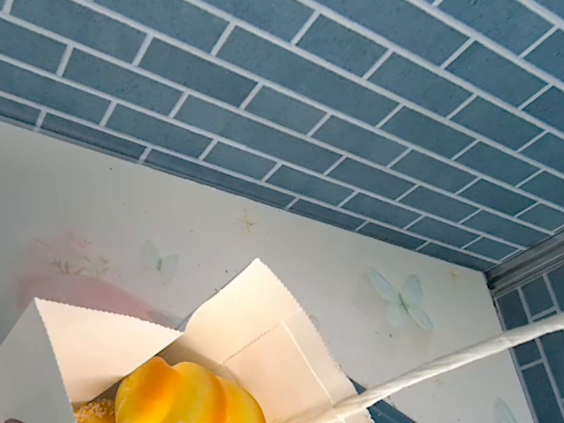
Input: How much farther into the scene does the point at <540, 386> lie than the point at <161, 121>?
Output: ~340 millimeters.
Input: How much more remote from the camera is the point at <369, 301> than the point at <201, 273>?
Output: ~170 millimeters.
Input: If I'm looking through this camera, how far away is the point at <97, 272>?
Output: ~503 millimeters.
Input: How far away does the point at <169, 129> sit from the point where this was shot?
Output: ~618 millimeters.
